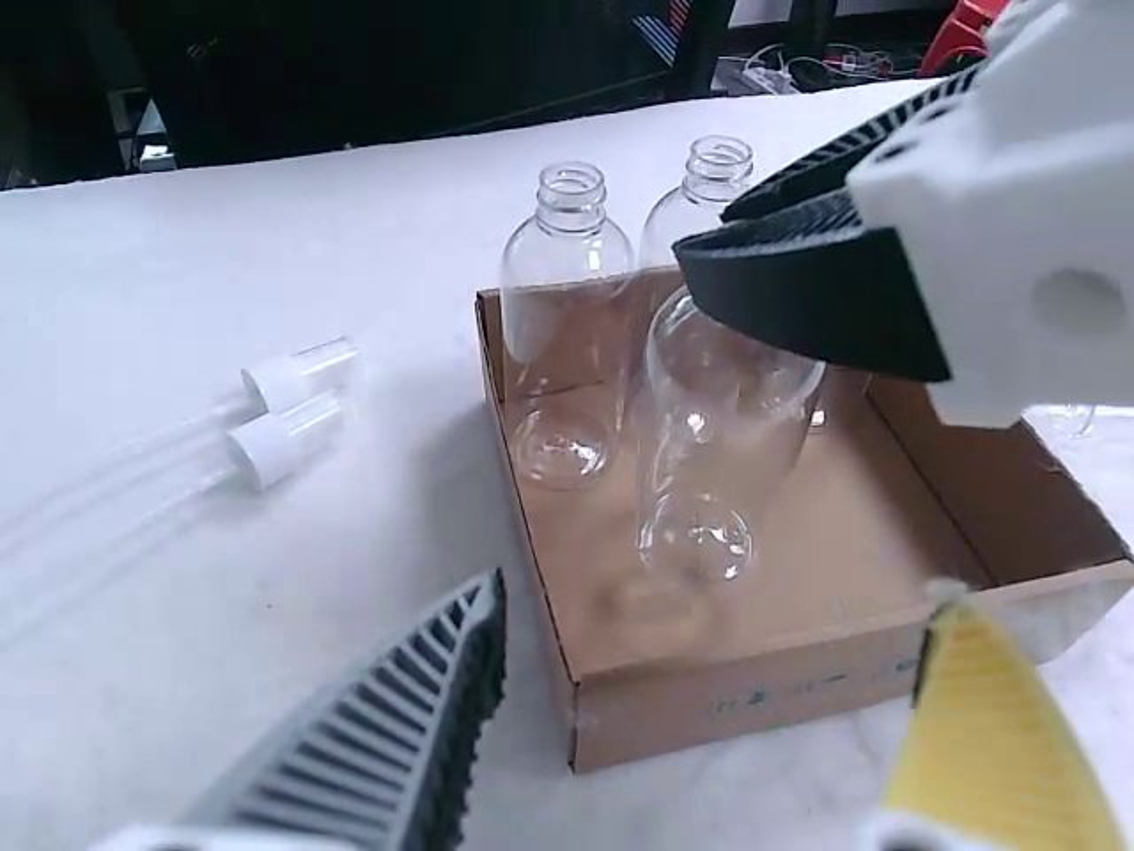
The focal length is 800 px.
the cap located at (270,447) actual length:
0.05 m
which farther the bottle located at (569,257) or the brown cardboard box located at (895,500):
the brown cardboard box
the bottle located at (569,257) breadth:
0.05 m
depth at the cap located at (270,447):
0.34 m
